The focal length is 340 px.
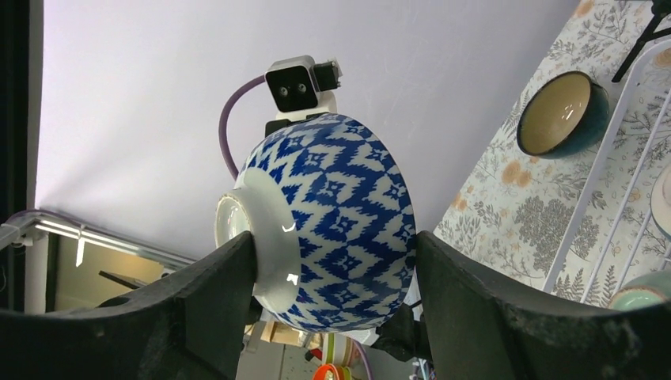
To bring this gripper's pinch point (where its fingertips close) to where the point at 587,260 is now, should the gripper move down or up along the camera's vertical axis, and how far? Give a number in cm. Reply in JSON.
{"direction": "down", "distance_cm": 6.5}

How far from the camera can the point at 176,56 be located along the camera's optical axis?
678 millimetres

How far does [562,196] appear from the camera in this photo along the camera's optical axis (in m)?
0.49

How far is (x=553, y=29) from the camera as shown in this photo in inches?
26.14

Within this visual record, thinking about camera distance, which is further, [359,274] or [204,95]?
[204,95]

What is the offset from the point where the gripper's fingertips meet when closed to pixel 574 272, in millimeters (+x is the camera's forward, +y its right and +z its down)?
(282, 301, 82)

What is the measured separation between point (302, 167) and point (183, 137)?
70.9cm

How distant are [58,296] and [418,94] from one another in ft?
10.86

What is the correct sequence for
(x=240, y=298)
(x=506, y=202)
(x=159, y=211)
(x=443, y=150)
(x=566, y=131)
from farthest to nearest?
(x=159, y=211), (x=443, y=150), (x=506, y=202), (x=566, y=131), (x=240, y=298)

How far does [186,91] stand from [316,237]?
693mm

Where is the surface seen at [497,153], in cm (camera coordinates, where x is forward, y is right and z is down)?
(68.0, 31.6, -8.1)

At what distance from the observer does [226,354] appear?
0.10m

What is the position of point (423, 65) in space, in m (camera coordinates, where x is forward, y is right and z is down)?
(0.694, 0.173, -0.262)

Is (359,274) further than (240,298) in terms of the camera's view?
Yes

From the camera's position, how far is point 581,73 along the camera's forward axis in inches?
17.51

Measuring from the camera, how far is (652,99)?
16.26 inches

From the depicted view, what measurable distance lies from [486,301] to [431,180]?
2.506 feet

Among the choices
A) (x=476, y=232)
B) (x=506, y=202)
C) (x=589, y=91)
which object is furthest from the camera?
(x=476, y=232)

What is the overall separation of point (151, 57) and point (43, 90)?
24.8 centimetres

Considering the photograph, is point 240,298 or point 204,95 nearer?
point 240,298

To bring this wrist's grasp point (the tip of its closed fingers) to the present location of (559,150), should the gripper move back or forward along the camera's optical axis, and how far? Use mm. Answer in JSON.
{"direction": "forward", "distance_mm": 299}

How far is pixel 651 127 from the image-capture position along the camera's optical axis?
0.40m

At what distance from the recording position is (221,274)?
98 millimetres

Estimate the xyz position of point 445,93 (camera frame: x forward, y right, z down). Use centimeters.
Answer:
(72.0, 22.6, -21.3)

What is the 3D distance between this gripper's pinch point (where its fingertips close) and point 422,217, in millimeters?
741

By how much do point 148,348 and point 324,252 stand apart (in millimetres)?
79

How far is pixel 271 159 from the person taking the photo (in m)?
0.15
